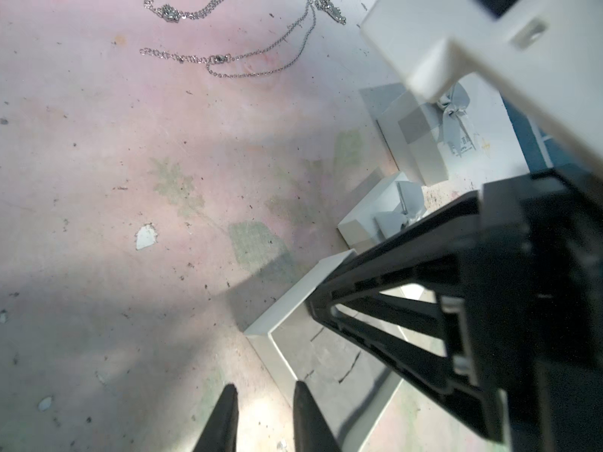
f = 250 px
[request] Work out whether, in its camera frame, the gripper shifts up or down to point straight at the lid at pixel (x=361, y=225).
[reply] Up.
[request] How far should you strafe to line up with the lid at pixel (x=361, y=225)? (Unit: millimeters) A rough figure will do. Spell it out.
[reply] Sixty-three millimetres to the right.
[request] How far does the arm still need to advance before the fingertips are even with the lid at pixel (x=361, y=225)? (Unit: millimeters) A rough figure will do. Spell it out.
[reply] Ninety-one millimetres.
